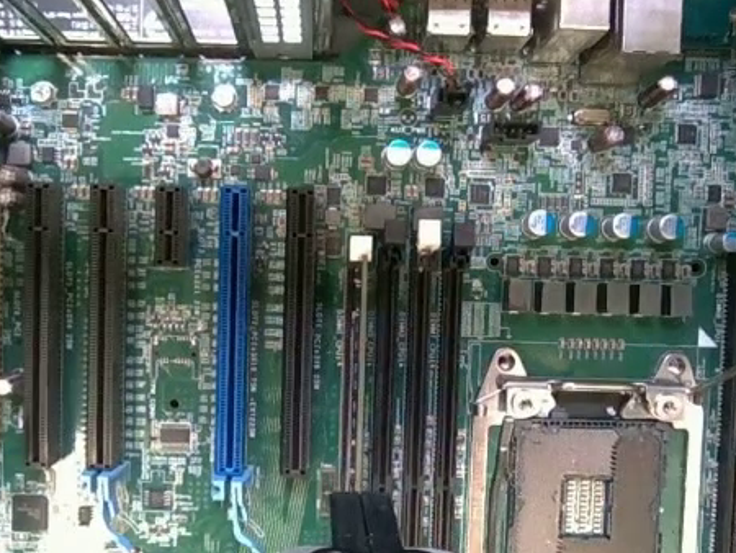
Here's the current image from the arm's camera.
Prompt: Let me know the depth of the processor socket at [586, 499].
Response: 212 mm

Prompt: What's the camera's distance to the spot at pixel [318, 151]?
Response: 209 mm

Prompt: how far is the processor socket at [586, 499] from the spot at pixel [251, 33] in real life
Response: 179 mm

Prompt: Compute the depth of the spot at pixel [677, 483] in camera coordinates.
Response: 216 mm

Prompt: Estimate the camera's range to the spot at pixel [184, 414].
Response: 203 mm

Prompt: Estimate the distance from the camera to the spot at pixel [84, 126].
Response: 203 mm

